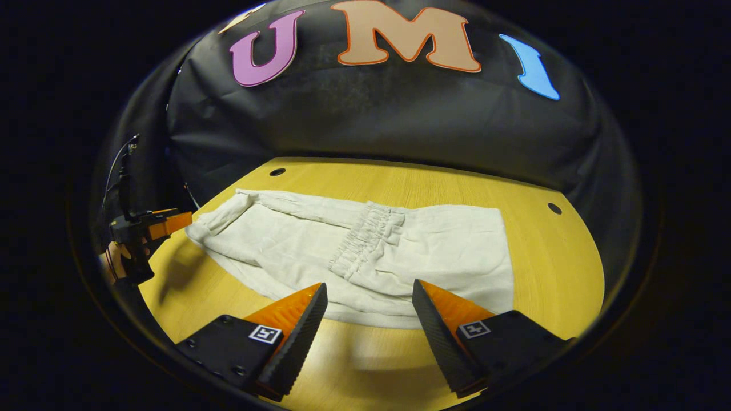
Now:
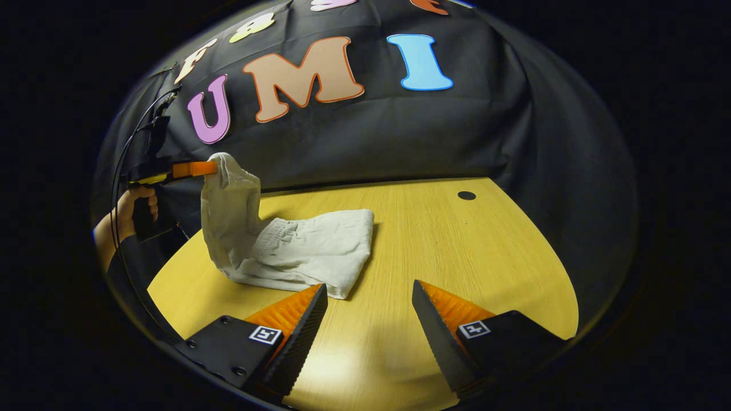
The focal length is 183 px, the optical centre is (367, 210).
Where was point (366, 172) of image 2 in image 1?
[464, 157]
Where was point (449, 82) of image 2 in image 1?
[556, 95]
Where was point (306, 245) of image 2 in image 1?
[433, 252]
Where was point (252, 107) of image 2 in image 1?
[332, 47]
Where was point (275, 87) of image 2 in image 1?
[375, 30]
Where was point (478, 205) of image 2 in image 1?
[565, 222]
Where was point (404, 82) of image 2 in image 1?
[521, 78]
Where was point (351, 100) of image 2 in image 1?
[465, 73]
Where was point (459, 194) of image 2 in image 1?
[549, 206]
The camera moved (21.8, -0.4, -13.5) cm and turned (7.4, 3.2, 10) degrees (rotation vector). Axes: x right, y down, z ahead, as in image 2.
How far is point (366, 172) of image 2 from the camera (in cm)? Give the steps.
Same point in image 1: (464, 157)
Lens distortion: too large to triangulate
Depth: about 60.8 cm
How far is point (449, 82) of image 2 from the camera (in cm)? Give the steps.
Same point in image 1: (556, 95)
Lens distortion: too large to triangulate
Depth: about 39.5 cm
